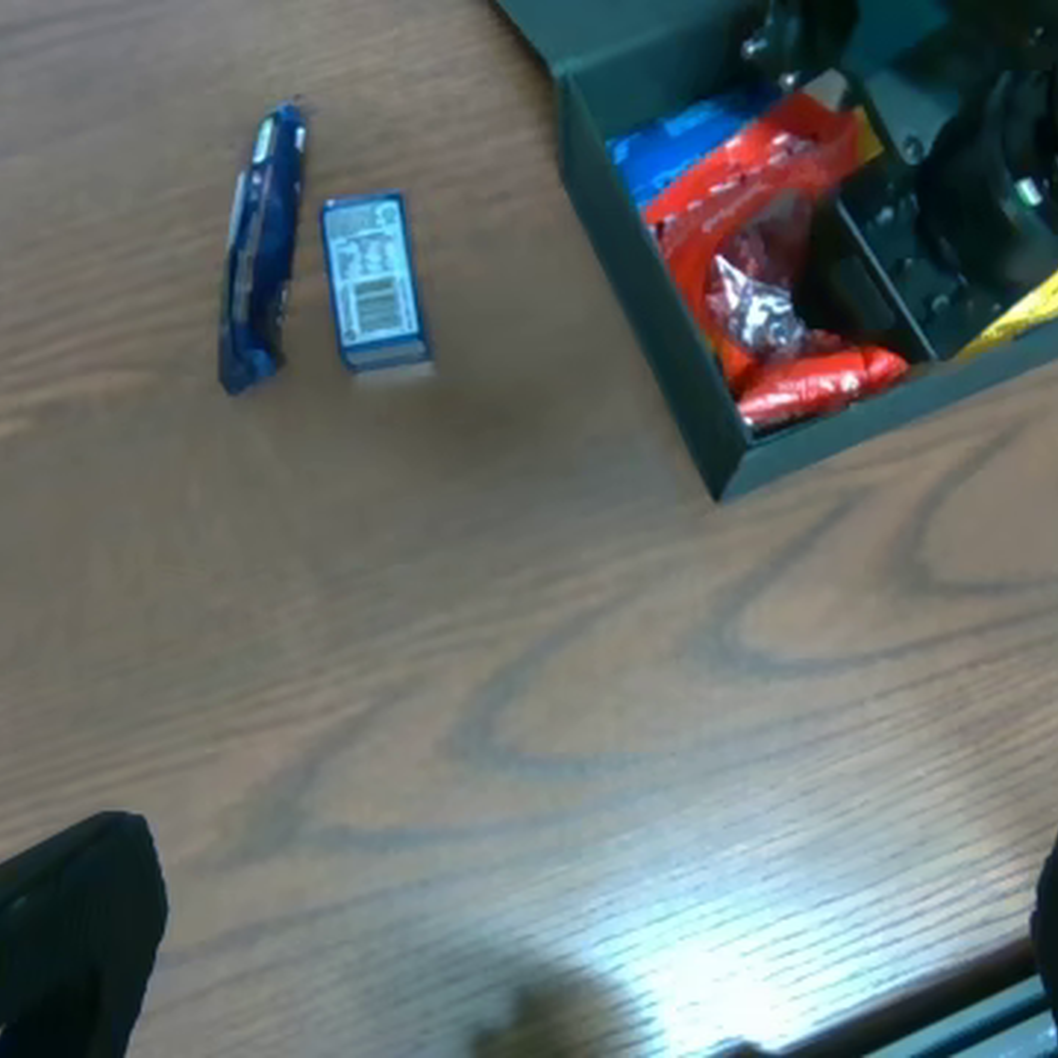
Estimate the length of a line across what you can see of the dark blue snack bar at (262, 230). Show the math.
Physical span ≈ 13.7 cm
Opposite edges: (245, 388), (276, 107)
Span in pixels = √((276 − 245)² + (388 − 107)²) = 283 px
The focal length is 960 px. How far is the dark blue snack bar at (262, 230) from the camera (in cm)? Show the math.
Depth = focal length × physical span ÷ span in pixels = 960 × 13.7 ÷ 283 = 46.5 cm
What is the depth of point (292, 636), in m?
0.425
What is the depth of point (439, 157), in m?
0.474
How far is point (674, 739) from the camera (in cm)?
41.4
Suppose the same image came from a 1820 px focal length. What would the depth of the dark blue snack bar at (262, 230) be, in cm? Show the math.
Depth = focal length × physical span ÷ span in pixels = 1820 × 13.7 ÷ 283 = 88.1 cm
